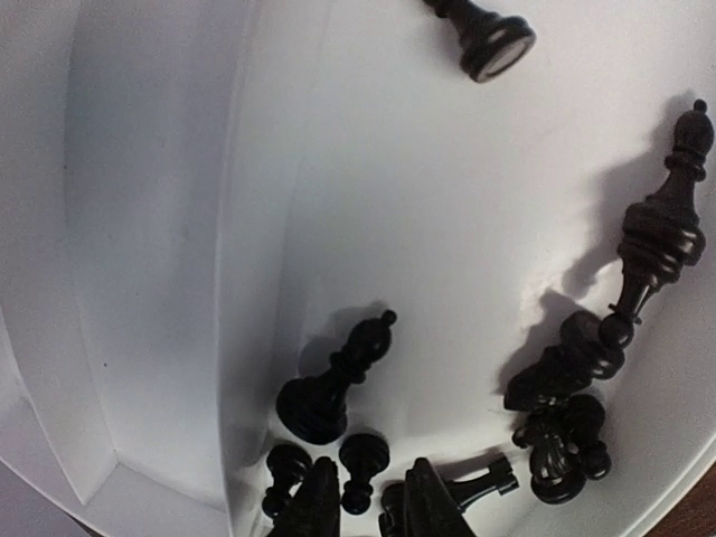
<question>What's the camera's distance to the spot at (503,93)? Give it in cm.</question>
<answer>About 6.7 cm from the camera.</answer>
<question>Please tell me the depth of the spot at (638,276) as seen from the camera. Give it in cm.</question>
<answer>Maybe 6.4 cm.</answer>
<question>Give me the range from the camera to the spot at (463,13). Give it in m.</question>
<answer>The spot at (463,13) sits about 0.056 m away.</answer>
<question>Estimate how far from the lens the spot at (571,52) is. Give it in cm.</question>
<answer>It's roughly 6.1 cm from the lens.</answer>
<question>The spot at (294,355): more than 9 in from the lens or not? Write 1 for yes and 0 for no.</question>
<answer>0</answer>
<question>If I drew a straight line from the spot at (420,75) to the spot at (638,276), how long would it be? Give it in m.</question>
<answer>Estimated: 0.061 m.</answer>
